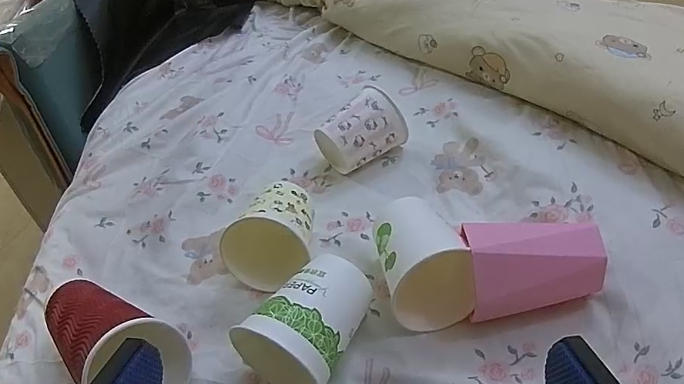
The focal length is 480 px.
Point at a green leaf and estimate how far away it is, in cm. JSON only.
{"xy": [423, 266], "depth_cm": 28.8}
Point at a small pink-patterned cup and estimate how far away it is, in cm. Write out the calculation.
Location: (365, 131)
Endpoints: (340, 108), (381, 156)
Size in the image = sqrt((381 - 340)^2 + (156 - 108)^2) = 63 px
Real size: about 6.0 cm
Distance from the camera = focal length * real size / size in the image = 480 * 6.0 / 63 = 45.7 cm
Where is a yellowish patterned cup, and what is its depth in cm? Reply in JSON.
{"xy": [273, 232], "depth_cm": 33.7}
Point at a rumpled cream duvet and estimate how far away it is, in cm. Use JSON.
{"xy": [681, 20], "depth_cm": 44.6}
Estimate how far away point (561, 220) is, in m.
0.354
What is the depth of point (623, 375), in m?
0.255
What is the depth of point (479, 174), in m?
0.426
